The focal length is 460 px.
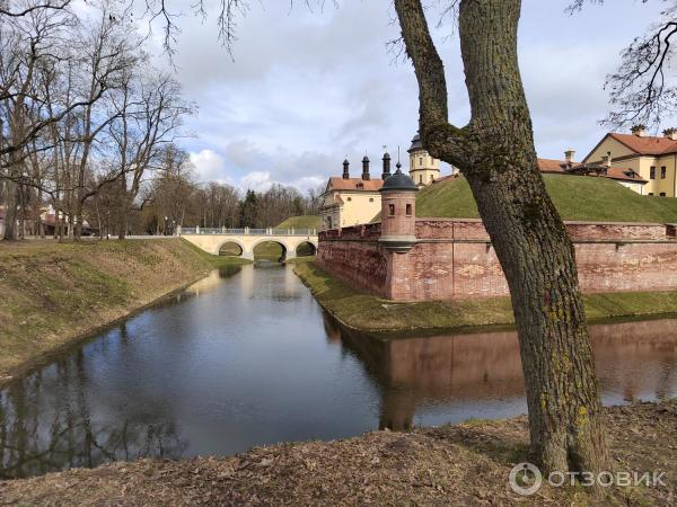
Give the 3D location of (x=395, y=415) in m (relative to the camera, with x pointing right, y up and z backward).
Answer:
(1.13, -3.20, -9.14)

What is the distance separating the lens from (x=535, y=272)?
12.8 ft

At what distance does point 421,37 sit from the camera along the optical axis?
4.36 m

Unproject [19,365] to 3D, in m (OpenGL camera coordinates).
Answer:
(-8.14, -2.87, -11.80)

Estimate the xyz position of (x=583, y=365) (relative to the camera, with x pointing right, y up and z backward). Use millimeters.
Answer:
(2093, -958, -3941)

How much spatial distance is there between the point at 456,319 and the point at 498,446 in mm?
13097

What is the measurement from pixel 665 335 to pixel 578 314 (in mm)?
15555

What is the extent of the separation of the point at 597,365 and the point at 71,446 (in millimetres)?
12052

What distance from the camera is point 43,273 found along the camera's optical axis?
17766 mm

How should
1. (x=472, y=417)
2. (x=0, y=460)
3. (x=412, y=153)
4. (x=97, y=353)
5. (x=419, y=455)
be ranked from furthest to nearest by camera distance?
(x=412, y=153)
(x=97, y=353)
(x=472, y=417)
(x=0, y=460)
(x=419, y=455)

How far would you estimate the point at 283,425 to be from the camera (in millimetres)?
8633

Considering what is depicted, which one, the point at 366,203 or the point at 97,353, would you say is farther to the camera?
the point at 366,203

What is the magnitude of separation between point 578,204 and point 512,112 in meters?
35.4

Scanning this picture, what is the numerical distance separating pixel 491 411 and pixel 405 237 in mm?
10251

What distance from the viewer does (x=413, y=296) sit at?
18.8m

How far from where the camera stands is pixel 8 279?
15.4 m

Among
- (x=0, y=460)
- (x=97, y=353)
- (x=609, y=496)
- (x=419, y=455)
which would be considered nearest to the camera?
(x=609, y=496)

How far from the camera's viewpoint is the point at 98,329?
16734mm

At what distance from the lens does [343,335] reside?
16.7m

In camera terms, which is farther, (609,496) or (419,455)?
(419,455)

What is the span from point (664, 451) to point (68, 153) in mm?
30838

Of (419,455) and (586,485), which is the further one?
(419,455)

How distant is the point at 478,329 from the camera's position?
56.0 ft
